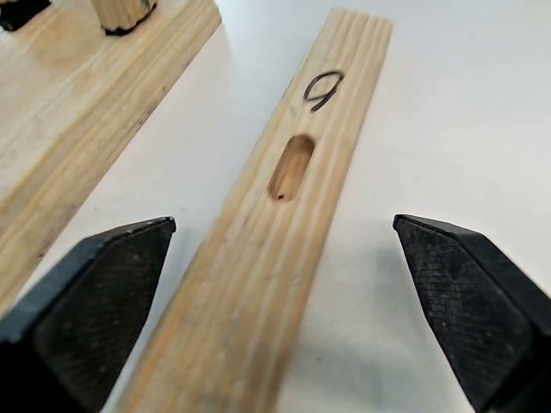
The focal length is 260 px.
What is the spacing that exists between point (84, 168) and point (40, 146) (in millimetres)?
18

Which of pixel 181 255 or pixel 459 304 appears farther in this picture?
pixel 181 255

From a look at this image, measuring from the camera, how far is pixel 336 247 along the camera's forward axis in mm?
107

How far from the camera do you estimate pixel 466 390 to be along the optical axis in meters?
0.06

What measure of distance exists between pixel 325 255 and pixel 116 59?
0.491 feet

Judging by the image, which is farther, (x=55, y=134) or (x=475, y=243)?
(x=55, y=134)

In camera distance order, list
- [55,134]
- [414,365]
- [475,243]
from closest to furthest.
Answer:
[475,243] → [414,365] → [55,134]

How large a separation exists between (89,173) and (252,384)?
0.401 ft

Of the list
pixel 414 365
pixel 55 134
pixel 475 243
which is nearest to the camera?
pixel 475 243

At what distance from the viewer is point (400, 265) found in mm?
101

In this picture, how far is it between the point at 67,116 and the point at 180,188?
6.1cm

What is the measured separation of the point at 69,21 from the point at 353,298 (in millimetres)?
239

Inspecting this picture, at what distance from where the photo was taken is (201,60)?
0.573 ft

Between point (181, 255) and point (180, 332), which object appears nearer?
point (180, 332)

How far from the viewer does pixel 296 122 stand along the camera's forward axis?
0.376ft

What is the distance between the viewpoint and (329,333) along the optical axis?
0.304 ft

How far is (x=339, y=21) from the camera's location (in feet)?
0.48

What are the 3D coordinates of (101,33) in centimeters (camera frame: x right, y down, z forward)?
(-10.8, -10.8, 15.5)

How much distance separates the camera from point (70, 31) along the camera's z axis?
0.525 ft

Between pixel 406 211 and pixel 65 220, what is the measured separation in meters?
0.15

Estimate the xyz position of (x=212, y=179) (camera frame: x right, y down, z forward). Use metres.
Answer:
(-0.033, -0.017, 0.126)

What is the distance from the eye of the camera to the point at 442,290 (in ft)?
0.24

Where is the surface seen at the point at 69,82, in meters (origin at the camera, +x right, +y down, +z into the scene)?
(-0.109, -0.068, 0.134)
